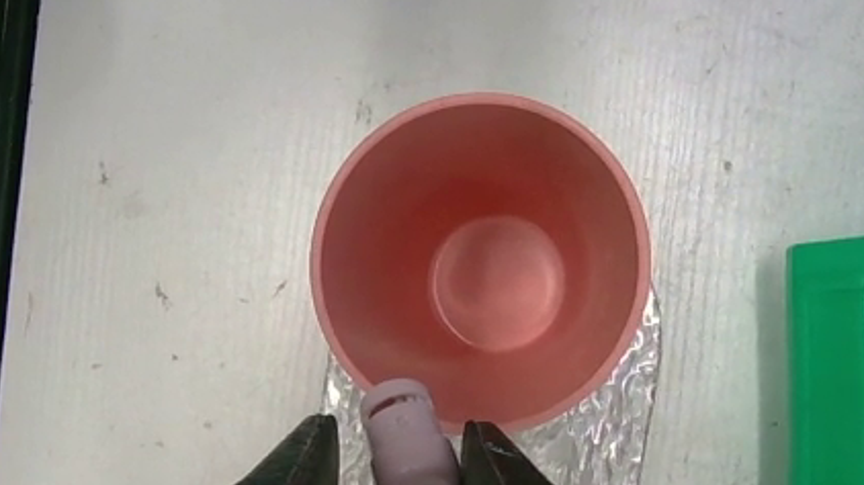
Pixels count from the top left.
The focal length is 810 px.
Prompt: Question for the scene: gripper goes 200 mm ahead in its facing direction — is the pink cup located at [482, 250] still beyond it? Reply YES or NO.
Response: NO.

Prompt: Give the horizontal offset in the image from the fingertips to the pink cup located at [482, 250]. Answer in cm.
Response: Estimate: 2.8 cm right.

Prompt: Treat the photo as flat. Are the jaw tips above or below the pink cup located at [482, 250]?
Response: In the photo, the jaw tips are below the pink cup located at [482, 250].

